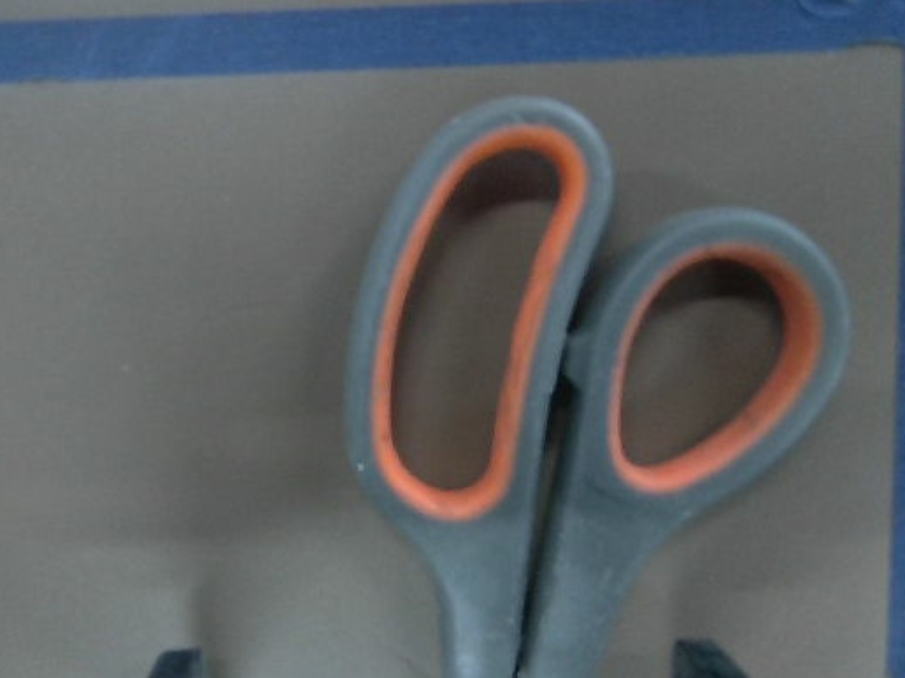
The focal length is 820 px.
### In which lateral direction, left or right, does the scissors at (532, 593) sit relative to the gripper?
Right.

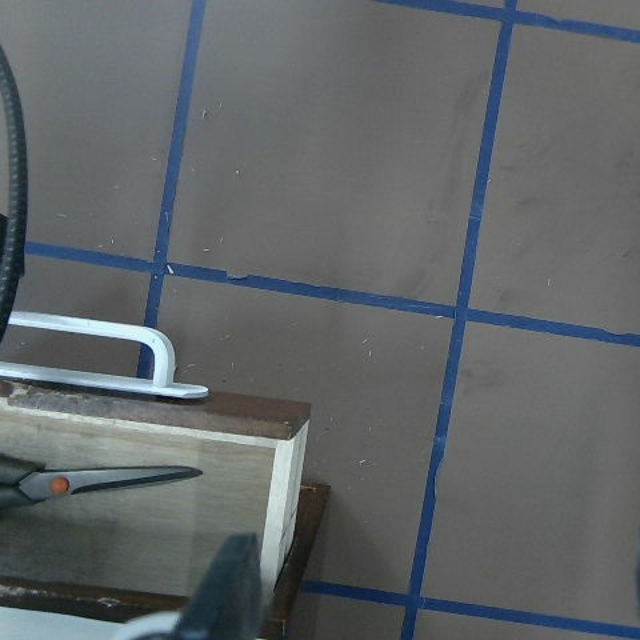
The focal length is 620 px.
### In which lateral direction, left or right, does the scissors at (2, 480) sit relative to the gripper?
Left.

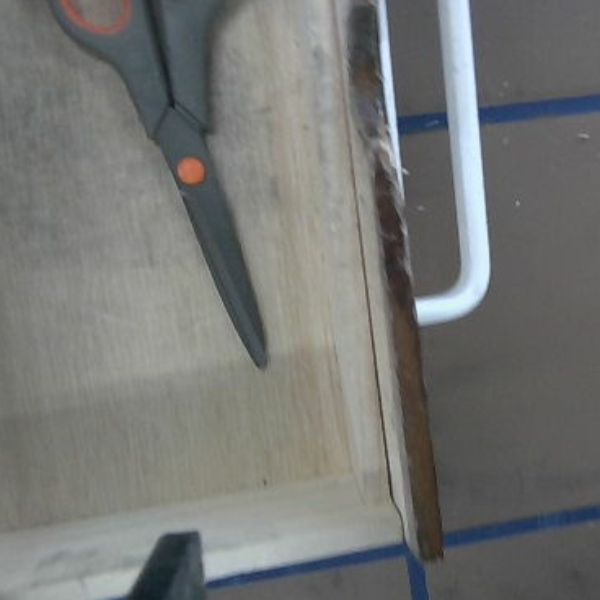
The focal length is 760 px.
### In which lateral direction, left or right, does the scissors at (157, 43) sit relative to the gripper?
Left.

